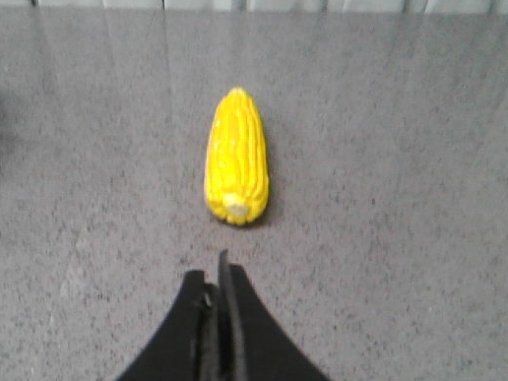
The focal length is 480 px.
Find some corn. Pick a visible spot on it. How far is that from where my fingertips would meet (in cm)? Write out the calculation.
Where the fingertips would meet: pixel (219, 305), depth ≈ 11.7 cm
Corn: pixel (236, 178), depth ≈ 36.4 cm
Forward = object depth - fingertip depth = 36.4 - 11.7 = 24.7 cm
Right of the fingertips ≈ 2.0 cm
Down from the fingertips ≈ -2.7 cm
Total distance = √(forward² + right² + down²) = √(24.7² + 2.0² + (-2.7)²) = 24.9 cm
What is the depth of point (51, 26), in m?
0.679
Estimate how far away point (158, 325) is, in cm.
32.0
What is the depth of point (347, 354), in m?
0.305
